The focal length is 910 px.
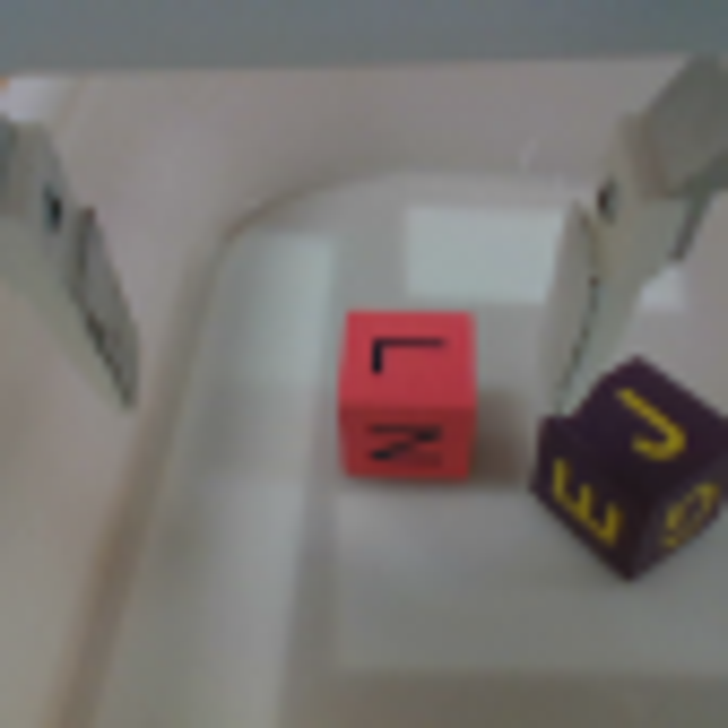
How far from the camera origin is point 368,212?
33.7 centimetres

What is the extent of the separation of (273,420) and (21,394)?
87mm

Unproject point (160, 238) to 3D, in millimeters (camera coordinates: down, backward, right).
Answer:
(-40, -291, -68)

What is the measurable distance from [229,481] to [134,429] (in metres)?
0.033

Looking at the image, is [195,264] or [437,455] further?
[195,264]

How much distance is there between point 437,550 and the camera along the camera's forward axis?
0.244 meters

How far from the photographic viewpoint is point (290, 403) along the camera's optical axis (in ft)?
0.911

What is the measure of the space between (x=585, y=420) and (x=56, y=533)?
5.15 inches

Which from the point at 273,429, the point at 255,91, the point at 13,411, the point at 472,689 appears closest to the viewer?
the point at 13,411

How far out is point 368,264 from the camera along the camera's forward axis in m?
0.319

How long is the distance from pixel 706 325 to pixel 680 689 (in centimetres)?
12.5

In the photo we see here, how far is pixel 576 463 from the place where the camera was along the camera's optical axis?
225 millimetres

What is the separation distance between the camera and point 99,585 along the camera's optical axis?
23.5 centimetres

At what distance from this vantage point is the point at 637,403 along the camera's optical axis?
22.7cm

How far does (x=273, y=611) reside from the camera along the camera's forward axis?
0.763 ft

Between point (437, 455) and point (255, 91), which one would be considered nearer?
point (437, 455)

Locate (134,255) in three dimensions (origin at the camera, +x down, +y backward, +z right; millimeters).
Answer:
(-32, -270, -70)

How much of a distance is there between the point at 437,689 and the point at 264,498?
0.071 metres

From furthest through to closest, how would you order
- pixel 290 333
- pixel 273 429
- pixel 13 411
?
pixel 290 333 → pixel 273 429 → pixel 13 411

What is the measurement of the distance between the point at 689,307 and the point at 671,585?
105 millimetres

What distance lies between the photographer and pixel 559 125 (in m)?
0.344

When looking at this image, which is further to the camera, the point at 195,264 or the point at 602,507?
the point at 195,264

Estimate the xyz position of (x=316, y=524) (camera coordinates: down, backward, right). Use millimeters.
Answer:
(44, -250, -16)
